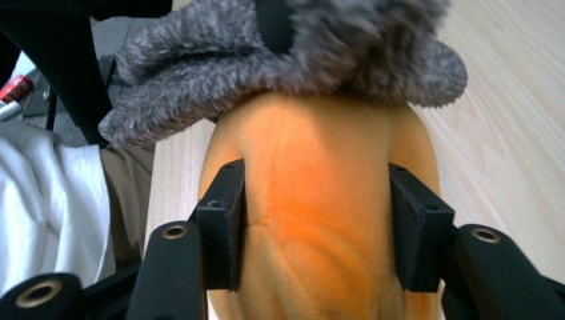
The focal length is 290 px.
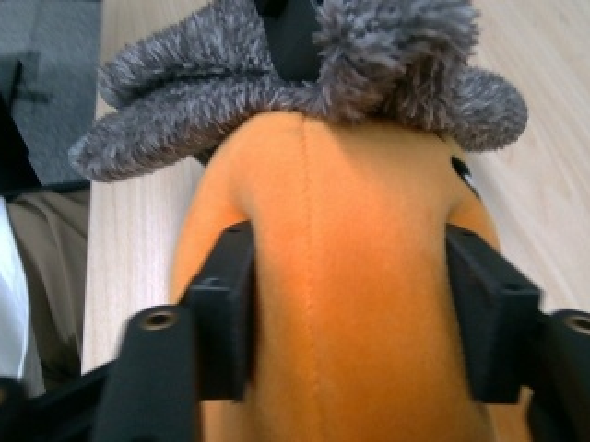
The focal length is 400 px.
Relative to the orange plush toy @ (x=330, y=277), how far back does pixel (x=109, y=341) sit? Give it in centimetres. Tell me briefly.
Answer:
Looks like 10cm.
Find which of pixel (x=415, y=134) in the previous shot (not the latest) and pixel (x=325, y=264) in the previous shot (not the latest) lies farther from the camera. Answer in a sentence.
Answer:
My answer is pixel (x=415, y=134) in the previous shot (not the latest).
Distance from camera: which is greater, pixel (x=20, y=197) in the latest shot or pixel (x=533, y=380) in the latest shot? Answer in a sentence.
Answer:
Pixel (x=20, y=197) in the latest shot is the more distant one.
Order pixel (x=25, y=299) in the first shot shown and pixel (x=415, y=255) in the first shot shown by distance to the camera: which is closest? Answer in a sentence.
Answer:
Pixel (x=25, y=299) in the first shot shown is closer.
